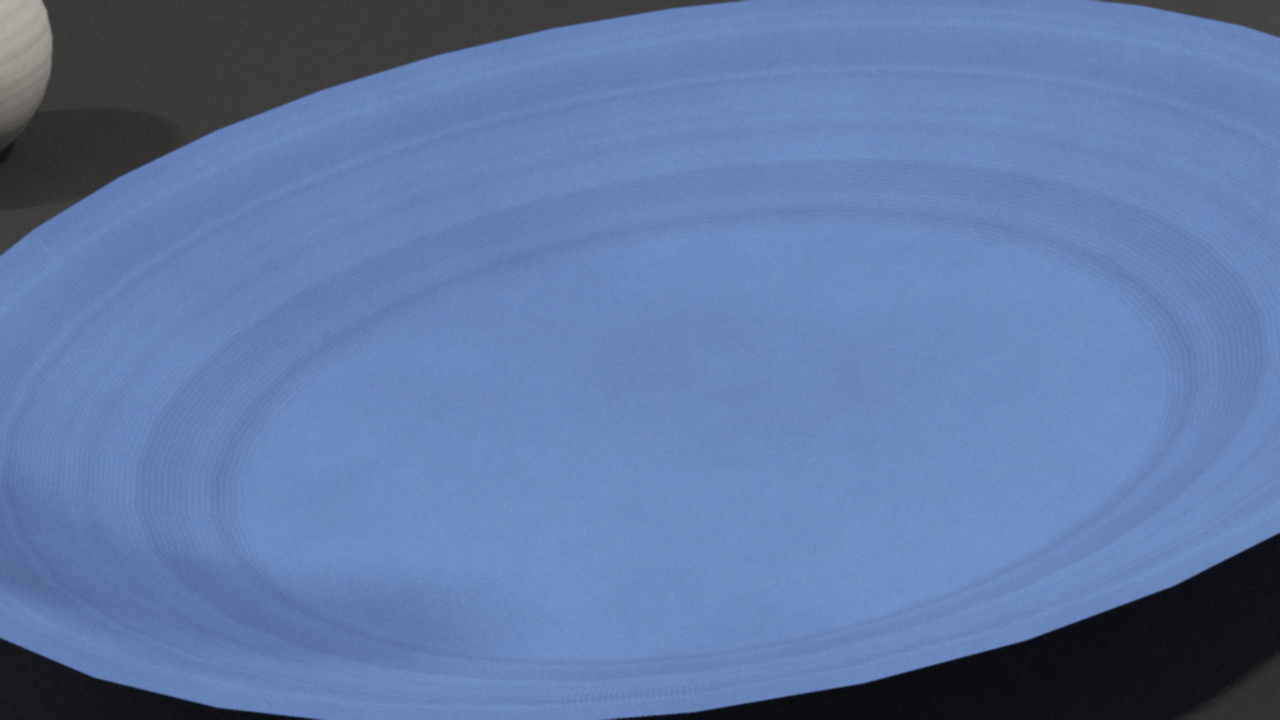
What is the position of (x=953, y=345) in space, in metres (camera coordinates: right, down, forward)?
(0.044, -0.002, 0.615)

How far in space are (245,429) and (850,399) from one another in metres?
0.09

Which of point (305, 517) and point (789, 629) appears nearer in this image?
point (789, 629)

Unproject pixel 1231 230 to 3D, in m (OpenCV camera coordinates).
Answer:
(0.085, -0.019, 0.621)

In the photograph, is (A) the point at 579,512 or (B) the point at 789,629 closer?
(B) the point at 789,629

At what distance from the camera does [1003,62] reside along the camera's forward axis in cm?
67.1

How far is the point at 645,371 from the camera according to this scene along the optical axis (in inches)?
24.47

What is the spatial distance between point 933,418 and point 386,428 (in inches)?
3.13

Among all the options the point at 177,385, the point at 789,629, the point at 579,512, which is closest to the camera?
the point at 789,629

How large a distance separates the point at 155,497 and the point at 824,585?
3.94 inches

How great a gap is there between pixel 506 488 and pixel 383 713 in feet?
0.31

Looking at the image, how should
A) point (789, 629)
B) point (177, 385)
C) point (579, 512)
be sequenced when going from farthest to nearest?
point (177, 385)
point (579, 512)
point (789, 629)

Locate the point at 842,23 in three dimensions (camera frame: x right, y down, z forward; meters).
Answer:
(0.032, -0.053, 0.687)

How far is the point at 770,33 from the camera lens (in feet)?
2.26

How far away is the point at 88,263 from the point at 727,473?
0.11 meters

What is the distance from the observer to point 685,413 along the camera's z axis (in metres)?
0.61

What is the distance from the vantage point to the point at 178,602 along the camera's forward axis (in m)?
0.56

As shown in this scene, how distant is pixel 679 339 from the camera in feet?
2.06

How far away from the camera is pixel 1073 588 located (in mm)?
522

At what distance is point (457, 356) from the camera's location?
63.5 centimetres

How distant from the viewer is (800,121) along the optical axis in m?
0.68

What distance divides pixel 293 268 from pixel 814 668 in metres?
0.17
